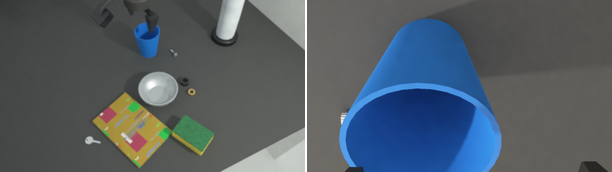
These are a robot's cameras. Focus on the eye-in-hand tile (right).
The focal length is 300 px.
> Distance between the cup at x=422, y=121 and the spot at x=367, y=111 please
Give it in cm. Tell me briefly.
Roughly 4.7 cm.
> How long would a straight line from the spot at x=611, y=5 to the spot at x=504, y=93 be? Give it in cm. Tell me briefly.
About 10.4 cm apart.
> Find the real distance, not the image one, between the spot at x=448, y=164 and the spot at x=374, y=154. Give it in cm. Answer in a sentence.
It comes to 4.4 cm.
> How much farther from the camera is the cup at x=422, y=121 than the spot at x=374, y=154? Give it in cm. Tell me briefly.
About 3.7 cm.
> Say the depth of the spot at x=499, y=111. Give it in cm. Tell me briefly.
Approximately 26.8 cm.
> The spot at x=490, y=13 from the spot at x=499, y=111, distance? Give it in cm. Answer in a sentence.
I'd say 9.3 cm.
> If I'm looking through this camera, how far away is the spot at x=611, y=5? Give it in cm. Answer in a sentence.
It's about 21.3 cm away.
